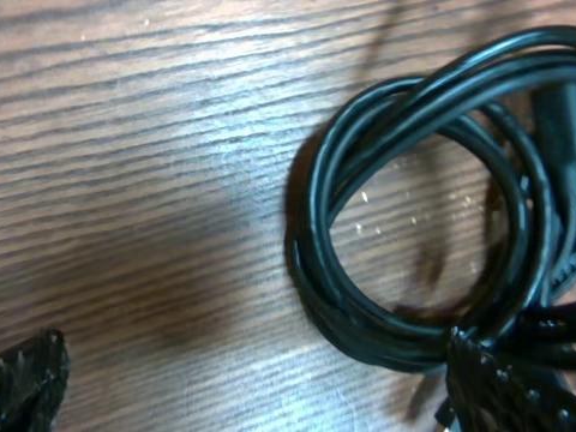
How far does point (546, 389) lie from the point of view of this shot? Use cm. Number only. 7.0
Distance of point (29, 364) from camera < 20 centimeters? yes
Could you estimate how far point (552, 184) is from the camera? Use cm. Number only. 12.8
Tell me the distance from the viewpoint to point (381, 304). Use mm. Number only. 134
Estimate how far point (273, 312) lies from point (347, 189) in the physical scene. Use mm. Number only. 46
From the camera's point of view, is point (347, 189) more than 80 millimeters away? yes
